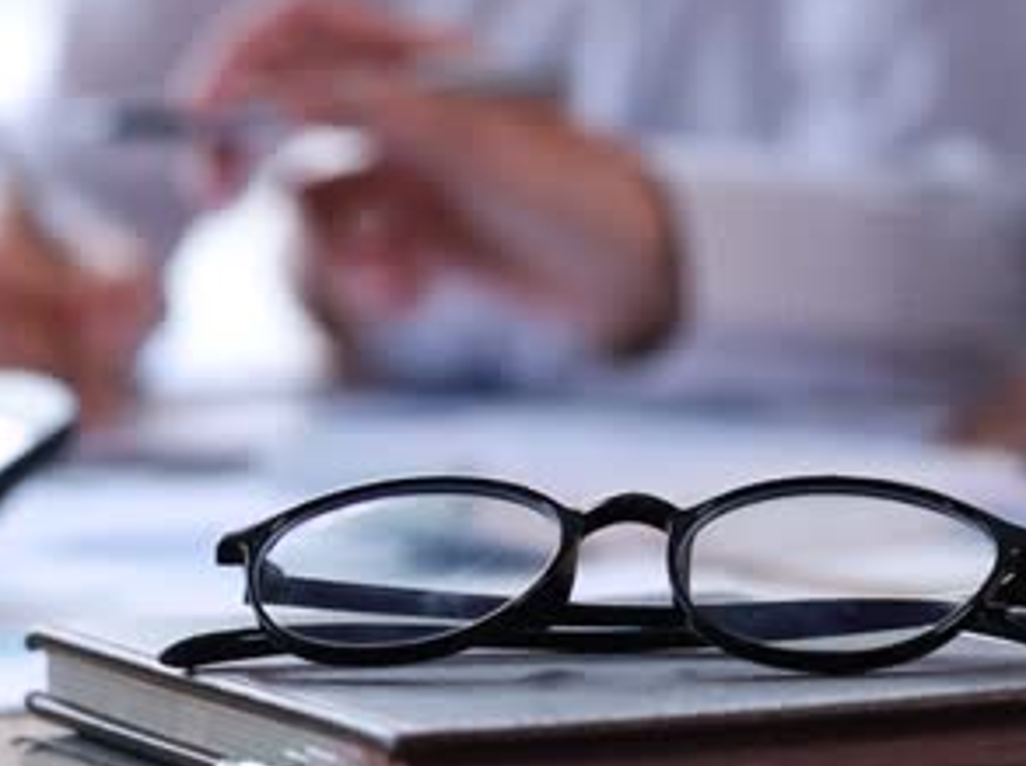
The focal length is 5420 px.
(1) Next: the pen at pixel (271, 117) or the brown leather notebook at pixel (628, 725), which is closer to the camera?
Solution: The brown leather notebook.
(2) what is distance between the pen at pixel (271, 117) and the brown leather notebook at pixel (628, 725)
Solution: Roughly 0.80 m.
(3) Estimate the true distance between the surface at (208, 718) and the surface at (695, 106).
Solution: Roughly 1.15 m.
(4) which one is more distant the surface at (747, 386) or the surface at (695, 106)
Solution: The surface at (695, 106).
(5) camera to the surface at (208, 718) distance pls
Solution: Roughly 0.86 m.
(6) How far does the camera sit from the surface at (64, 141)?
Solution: Roughly 2.01 m.
